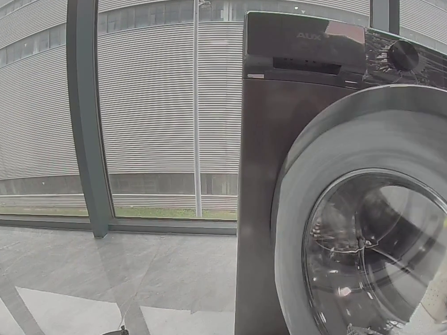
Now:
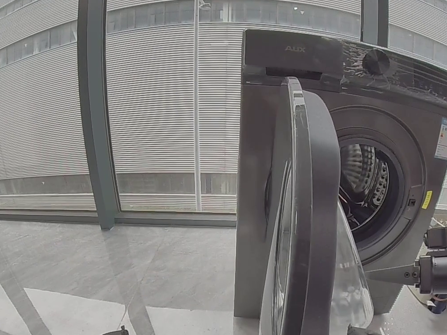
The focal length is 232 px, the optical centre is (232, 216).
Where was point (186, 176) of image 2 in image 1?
[186, 177]
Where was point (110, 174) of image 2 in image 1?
[103, 178]
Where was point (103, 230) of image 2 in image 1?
[96, 238]
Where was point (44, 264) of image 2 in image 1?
[34, 275]
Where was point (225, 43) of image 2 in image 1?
[225, 42]
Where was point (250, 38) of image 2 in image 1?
[255, 25]
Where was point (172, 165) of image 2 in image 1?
[169, 169]
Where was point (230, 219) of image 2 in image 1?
[230, 227]
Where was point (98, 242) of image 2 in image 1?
[90, 251]
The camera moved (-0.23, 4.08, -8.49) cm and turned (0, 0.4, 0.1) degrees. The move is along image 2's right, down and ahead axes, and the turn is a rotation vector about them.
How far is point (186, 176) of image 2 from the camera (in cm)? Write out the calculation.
Match in image 1: (186, 177)
Lens distortion: small
With the camera's turn undone = (186, 177) rotated by (0, -0.4, -0.1) degrees = (184, 177)
Disparity in x = 184 - 186 = -2 px, too small to triangulate
Depth by eye ~ 133.7 cm
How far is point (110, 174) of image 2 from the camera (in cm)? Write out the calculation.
Match in image 1: (103, 178)
Lens distortion: too large to triangulate
Depth by eye ~ 129.6 cm
